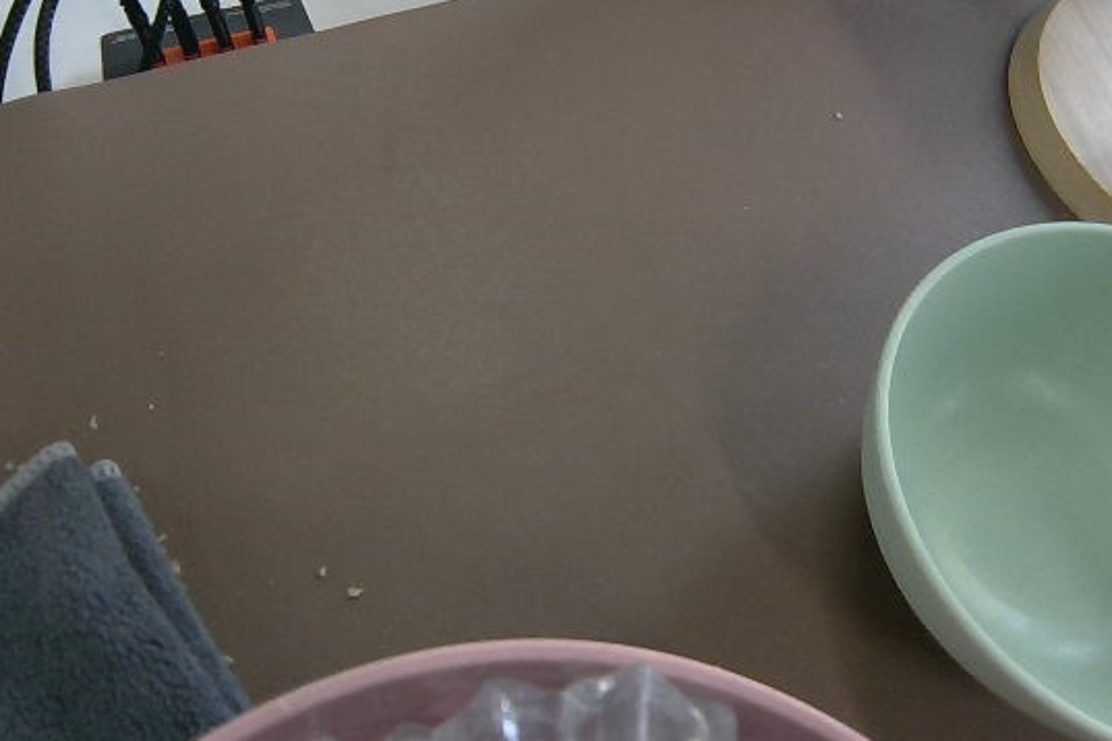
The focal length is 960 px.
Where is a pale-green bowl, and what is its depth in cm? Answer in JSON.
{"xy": [1046, 412], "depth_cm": 27.8}
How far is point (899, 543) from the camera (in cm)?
21.5
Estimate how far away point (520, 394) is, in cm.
28.1
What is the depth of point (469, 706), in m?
0.163
